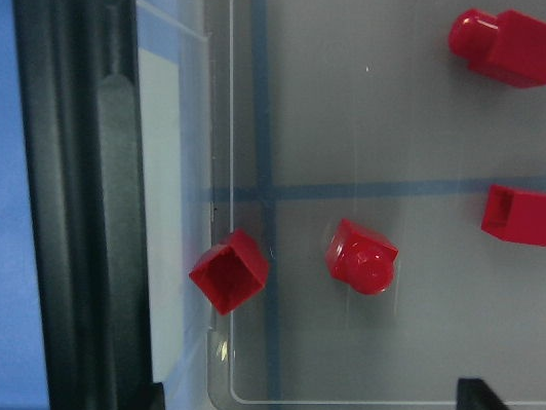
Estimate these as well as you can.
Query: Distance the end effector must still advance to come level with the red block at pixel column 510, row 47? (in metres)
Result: 0.122
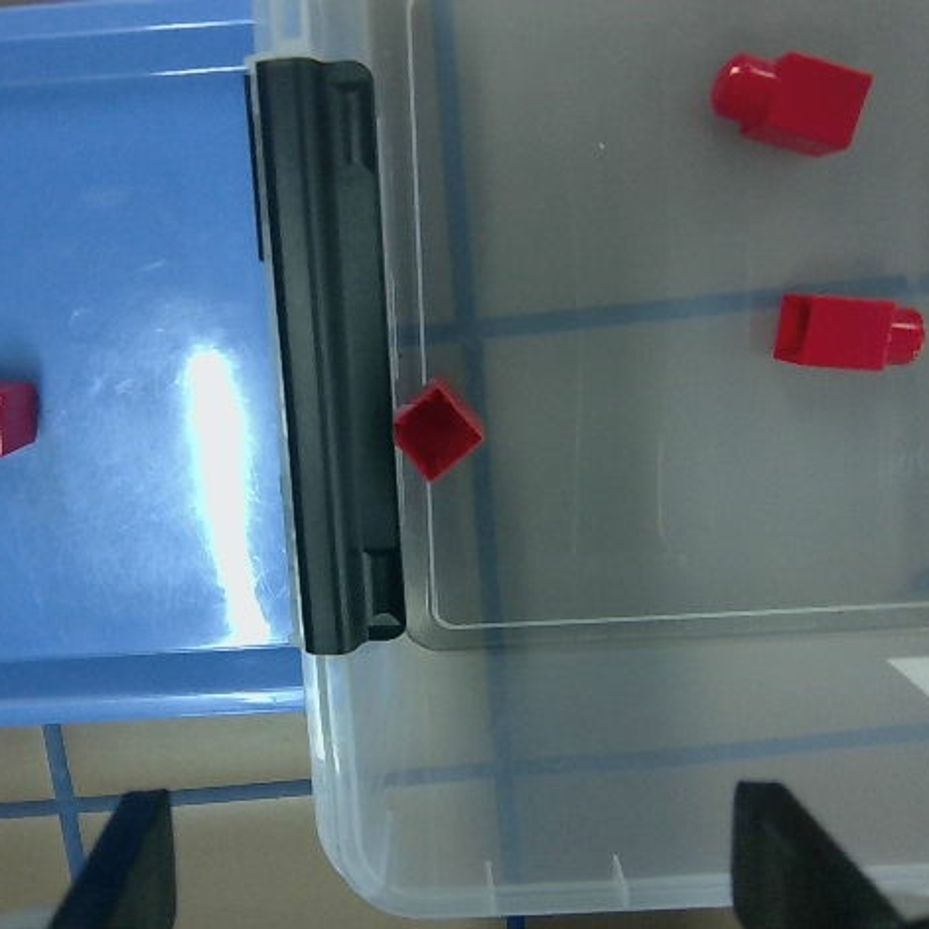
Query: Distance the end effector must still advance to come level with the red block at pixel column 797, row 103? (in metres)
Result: 0.244
